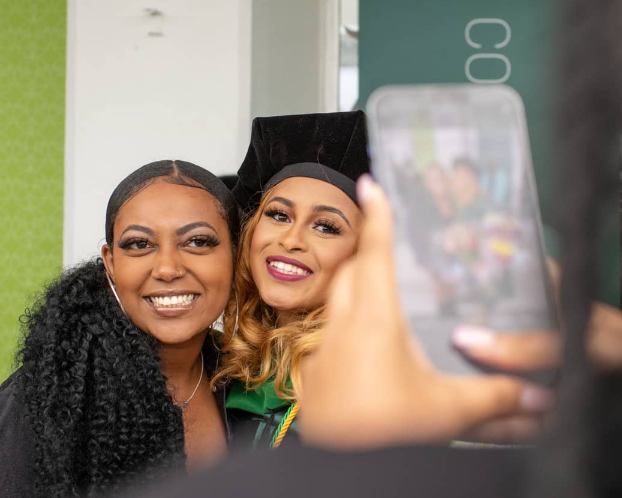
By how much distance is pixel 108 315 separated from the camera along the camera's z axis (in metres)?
2.10

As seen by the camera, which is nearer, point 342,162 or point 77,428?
point 77,428

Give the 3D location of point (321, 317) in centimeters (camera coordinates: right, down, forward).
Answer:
(3, 16, 245)

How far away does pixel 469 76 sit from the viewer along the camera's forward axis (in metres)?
3.70

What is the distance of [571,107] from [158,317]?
1.82m

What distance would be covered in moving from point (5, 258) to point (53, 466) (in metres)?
2.44

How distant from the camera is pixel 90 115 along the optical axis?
3125 millimetres

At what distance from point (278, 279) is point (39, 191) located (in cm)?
195

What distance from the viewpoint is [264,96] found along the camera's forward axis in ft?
10.5

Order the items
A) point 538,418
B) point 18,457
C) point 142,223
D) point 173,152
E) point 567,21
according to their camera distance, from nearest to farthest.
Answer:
point 567,21
point 538,418
point 18,457
point 142,223
point 173,152

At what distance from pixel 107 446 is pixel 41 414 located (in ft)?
0.44

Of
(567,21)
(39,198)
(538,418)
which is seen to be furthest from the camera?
(39,198)

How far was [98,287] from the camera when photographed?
2.16m

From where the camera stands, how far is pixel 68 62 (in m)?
3.18

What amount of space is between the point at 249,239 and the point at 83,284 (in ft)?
1.57

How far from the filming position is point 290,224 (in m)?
2.45

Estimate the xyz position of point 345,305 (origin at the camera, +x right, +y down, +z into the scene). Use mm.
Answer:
(18, 30, 538)

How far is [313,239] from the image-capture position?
2.42 metres

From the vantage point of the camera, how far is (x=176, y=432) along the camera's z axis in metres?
2.01

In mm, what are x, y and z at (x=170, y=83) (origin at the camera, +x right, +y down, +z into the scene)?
(-422, -497, 3093)

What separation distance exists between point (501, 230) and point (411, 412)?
29 centimetres

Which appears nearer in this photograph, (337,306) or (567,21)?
(567,21)

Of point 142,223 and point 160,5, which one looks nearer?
point 142,223
